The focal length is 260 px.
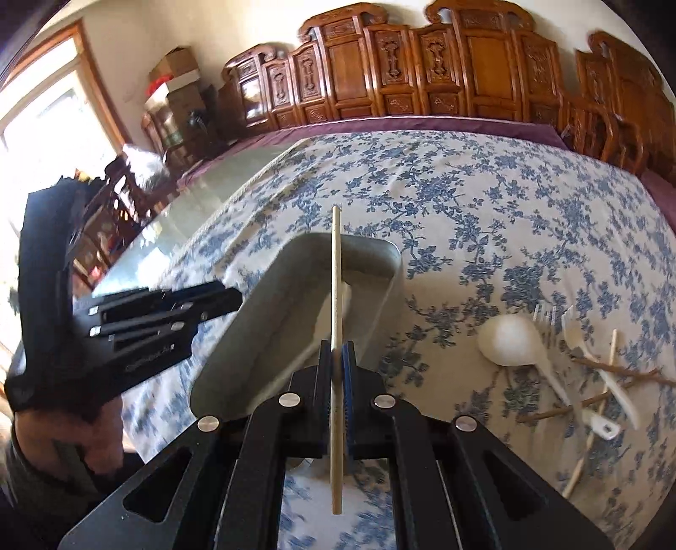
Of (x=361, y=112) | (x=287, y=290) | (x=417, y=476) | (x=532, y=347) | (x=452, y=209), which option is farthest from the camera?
(x=361, y=112)

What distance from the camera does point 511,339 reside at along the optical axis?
0.17 metres

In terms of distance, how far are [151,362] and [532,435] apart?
0.842ft

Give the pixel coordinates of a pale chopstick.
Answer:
(336, 296)

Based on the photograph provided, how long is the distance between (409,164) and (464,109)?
0.86 meters

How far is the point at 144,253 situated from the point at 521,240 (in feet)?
2.54

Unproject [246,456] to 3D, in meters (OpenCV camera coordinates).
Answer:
(-0.023, 0.045, 0.055)

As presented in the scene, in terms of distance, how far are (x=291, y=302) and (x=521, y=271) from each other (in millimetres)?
258

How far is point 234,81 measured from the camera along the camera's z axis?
1.30 metres

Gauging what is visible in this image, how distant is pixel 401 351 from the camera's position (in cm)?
21.9

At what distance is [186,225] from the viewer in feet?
1.77

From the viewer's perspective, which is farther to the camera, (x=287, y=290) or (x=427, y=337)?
(x=287, y=290)

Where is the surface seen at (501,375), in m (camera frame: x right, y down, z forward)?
(0.138, 0.075, 0.176)

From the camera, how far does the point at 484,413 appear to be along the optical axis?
16.2 cm

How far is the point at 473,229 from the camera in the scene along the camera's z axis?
0.950ft

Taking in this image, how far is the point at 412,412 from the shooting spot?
2.88 inches

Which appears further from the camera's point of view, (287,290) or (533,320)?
(287,290)

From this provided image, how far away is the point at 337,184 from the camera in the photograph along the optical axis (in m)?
0.44

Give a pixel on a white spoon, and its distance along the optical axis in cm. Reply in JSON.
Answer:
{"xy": [513, 341], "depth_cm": 17.0}
